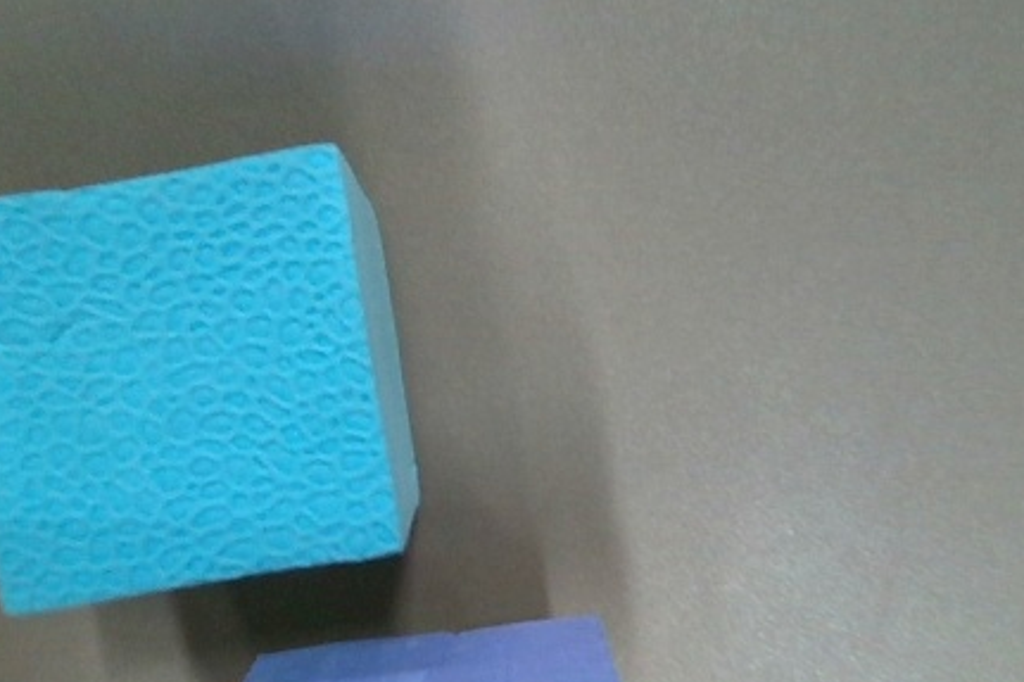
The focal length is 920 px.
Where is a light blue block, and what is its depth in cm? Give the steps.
Location: (174, 345)
Opposite edges: (144, 179), (208, 581)
Apparent span = √((208 − 144)² + (581 − 179)²) = 407 px
True span ≈ 5.7 cm
Depth = focal length × true span ÷ apparent span = 920 × 5.7 ÷ 407 = 12.9 cm
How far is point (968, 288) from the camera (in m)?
0.185
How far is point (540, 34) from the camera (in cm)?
18.3
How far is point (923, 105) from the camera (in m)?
0.182
